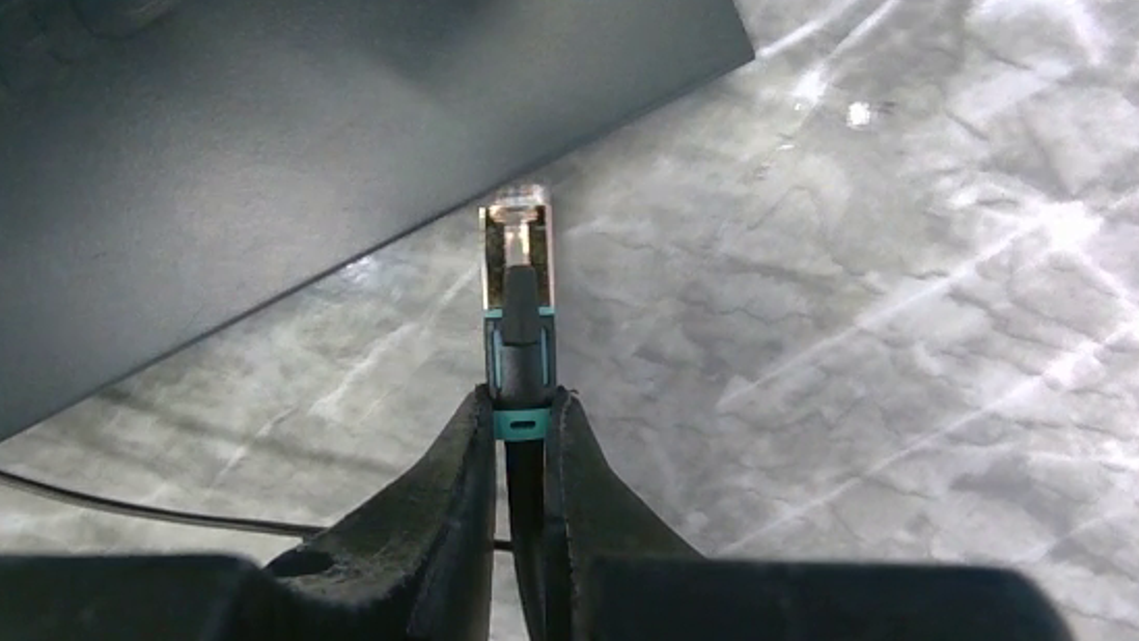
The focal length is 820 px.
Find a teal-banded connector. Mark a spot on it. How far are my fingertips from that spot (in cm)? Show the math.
Where the fingertips would meet: at (521, 414), depth ≈ 14.9 cm
Teal-banded connector: at (519, 218), depth ≈ 13.9 cm
Forward = object depth − fingertip depth = 13.9 − 14.9 = -1.0 cm
Right of the fingertips ≈ 0.0 cm
Down from the fingertips ≈ -3.4 cm
Straight-line distance = √(forward² + right² + down²) = √((-1.0)² + 0.0² + (-3.4)²) = 3.5 cm
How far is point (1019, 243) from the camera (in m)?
0.152
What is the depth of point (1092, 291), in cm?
15.4
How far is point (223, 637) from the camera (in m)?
0.032
